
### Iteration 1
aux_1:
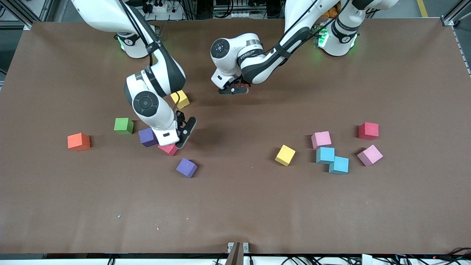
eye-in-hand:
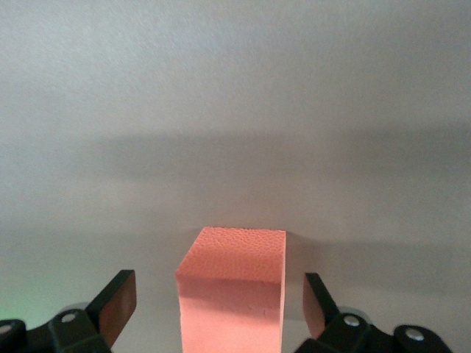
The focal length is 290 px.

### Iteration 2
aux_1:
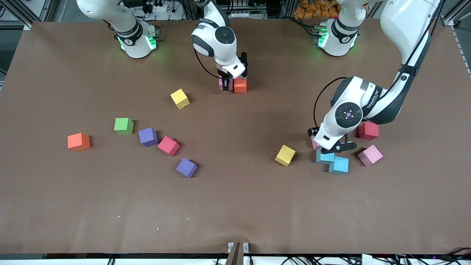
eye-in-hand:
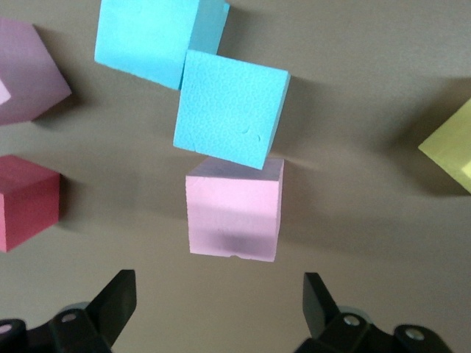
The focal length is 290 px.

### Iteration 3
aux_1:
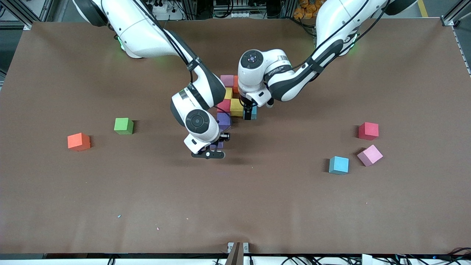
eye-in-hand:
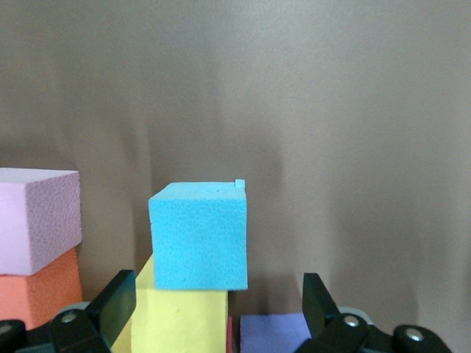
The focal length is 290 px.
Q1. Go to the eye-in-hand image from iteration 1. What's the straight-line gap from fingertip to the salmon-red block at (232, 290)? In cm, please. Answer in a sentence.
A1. The distance from the fingertips to the salmon-red block at (232, 290) is 1.4 cm.

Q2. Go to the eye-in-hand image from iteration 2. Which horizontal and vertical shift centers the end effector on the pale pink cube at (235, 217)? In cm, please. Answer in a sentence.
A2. The planar move that aligns the end effector with the pale pink cube at (235, 217) is 0.8 cm to the right and 3.4 cm up.

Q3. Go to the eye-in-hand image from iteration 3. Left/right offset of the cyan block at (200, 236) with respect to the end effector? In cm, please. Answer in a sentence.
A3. Measured left/right from the fingertips, the cyan block at (200, 236) sits 1.1 cm to the left.

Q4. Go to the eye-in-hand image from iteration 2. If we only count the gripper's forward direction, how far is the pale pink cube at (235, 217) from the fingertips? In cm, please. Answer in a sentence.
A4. The along-axis distance from the fingertips to the pale pink cube at (235, 217) works out to 3.1 cm.

